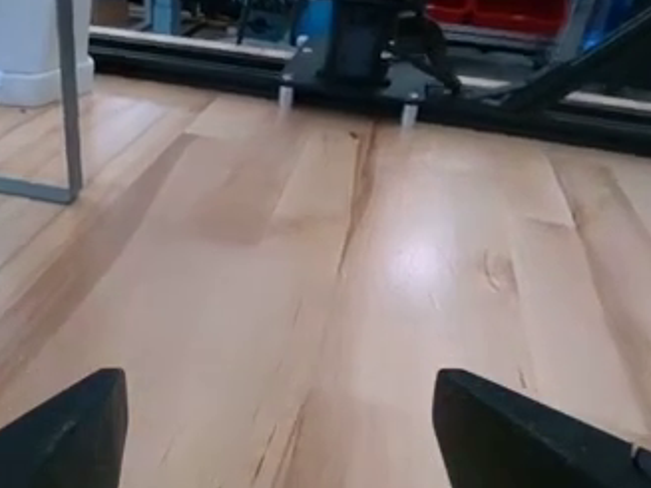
Question: Distance from camera: which is greater, the surface at (548, 323) or the surface at (355, 176)? Answer in a sentence.
Answer: The surface at (355, 176) is deeper.

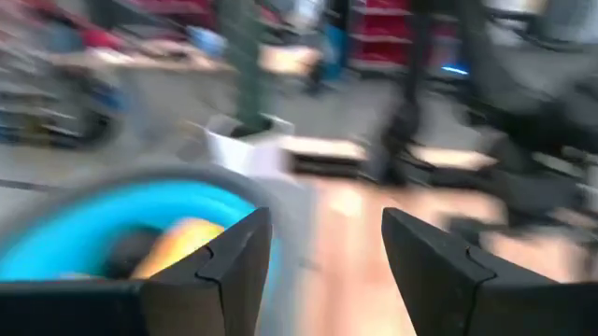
Question: Distance from camera: which is greater, the surface at (420, 284) or the surface at (26, 112)? Answer in a sentence.
Answer: The surface at (26, 112) is deeper.

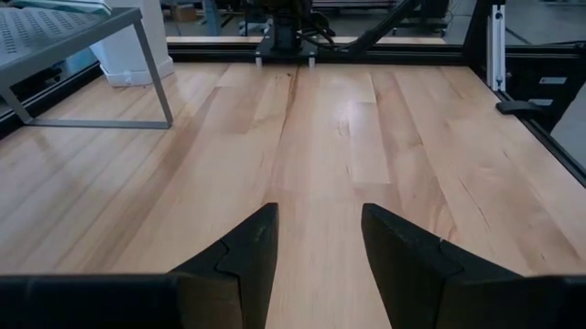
Question: Distance from camera: which is greater, the surface at (279, 65) or the surface at (79, 107)? Answer in a sentence.
Answer: The surface at (279, 65) is deeper.

